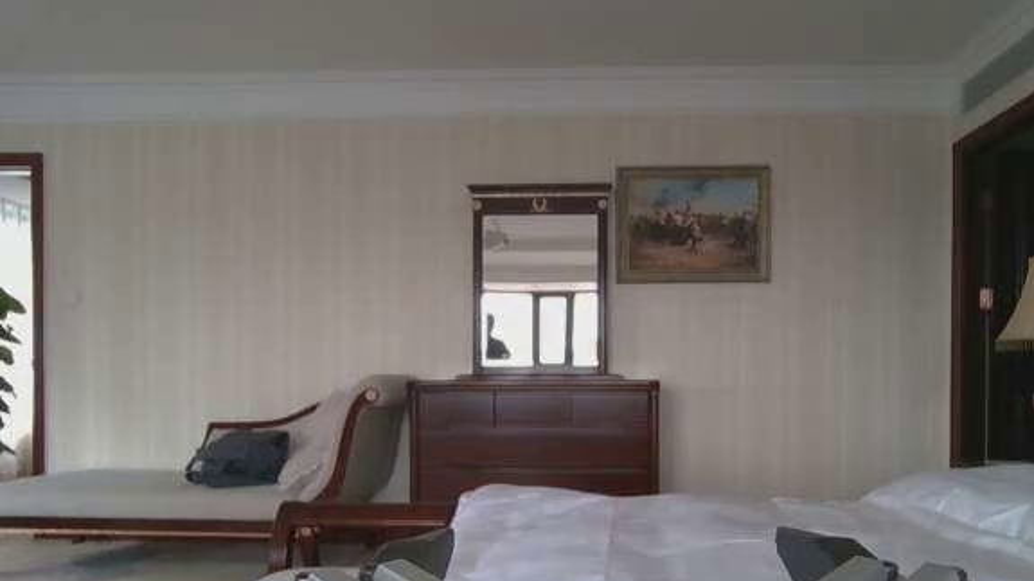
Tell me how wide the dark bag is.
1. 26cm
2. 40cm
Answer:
1. 26cm
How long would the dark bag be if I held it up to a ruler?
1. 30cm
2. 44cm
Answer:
2. 44cm
